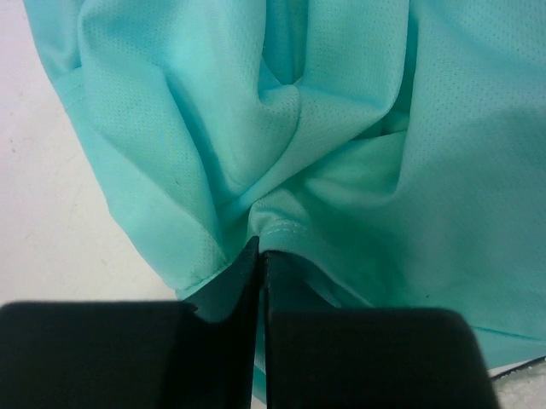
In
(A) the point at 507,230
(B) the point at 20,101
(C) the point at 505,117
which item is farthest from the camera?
(B) the point at 20,101

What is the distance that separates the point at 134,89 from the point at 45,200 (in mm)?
152

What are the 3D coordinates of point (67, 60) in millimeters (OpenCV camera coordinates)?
(-108, -76, 169)

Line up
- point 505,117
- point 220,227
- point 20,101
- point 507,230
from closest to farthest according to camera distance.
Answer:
point 505,117, point 507,230, point 220,227, point 20,101

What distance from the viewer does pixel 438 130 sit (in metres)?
0.113

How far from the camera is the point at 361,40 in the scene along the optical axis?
12.0cm

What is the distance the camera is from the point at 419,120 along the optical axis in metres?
0.115

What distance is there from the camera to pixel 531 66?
0.338ft

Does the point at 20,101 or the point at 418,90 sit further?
the point at 20,101

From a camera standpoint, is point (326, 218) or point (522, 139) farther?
point (326, 218)

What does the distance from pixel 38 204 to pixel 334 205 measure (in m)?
0.227

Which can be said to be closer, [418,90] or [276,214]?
[418,90]

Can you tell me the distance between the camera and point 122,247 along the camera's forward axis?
0.229 m

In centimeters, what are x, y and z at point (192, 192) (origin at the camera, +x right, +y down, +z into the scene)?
(-4.0, -0.7, 15.3)

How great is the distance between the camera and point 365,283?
0.150 m

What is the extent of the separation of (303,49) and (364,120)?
0.046 m

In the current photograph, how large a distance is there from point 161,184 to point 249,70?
0.220 feet

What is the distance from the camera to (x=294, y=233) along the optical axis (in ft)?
0.468

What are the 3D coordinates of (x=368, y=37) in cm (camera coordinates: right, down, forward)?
(3.2, -6.1, 11.8)

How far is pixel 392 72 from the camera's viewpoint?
117mm

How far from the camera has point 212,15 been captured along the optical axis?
0.385 ft

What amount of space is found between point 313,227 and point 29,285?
0.257 meters

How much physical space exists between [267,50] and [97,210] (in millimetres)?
166
